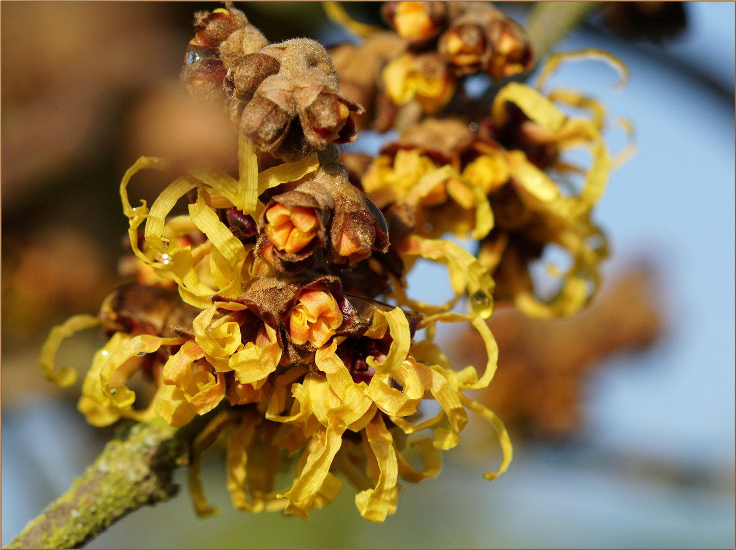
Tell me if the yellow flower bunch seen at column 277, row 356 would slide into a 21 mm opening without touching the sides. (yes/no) No
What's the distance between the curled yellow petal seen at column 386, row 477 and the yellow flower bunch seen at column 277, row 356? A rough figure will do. As the crow flies, the curled yellow petal seen at column 386, row 477 to the yellow flower bunch seen at column 277, row 356 is 16 mm.
